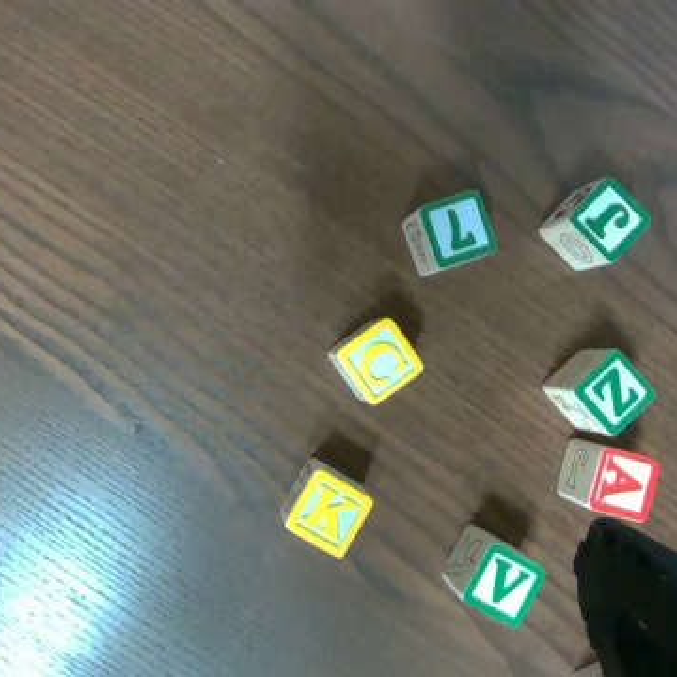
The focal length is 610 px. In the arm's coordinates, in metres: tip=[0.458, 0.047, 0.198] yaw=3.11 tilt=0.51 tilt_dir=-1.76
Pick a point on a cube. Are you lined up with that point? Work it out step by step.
Cube: pixel (608, 482)
Going straight down, the gripper lands at: (241, 429)
Error right in the image ≈ 0.168 m
Error up in the image ≈ -0.021 m
Image right, in the arm's axes = (cos(yaw), sin(yaw)) = (cos(3.11), sin(3.11)) = (-1.000, 0.032)
Image up, in the arm's axes = (-sin(yaw), cos(yaw)) = (-0.032, -1.000)
Move = error right * image right + error up * image up = 0.168 * (-1.000, 0.032) + (-0.021) * (-0.032, -1.000) = (-0.167, 0.026) m
Target = tip + move = (0.458, 0.047) + (-0.167, 0.026) = (0.291, 0.073) m
Length of the move = sqrt((-0.167)^2 + 0.026^2) = 0.169 m
Lined up (within 0.02 m)? 0.169 >= 0.02, so no
